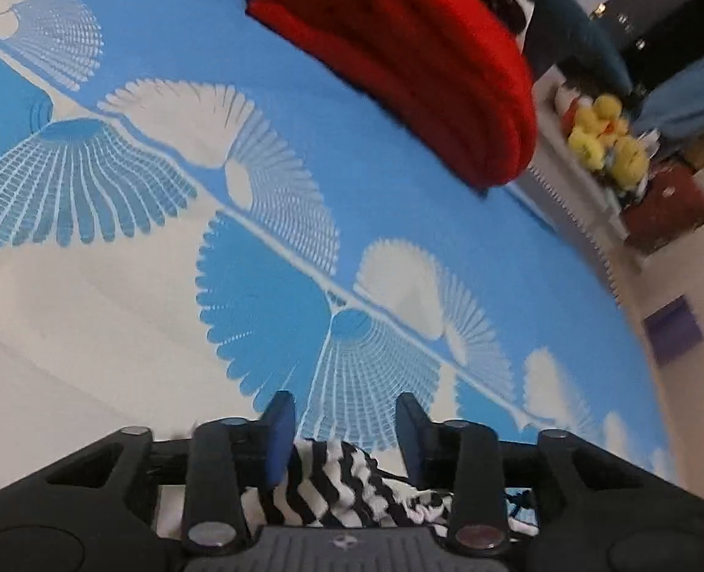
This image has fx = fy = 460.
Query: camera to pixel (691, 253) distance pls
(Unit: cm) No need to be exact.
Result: 135 cm
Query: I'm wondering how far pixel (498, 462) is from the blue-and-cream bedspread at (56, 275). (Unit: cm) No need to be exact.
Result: 26 cm
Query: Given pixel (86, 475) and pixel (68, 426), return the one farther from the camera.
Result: pixel (68, 426)
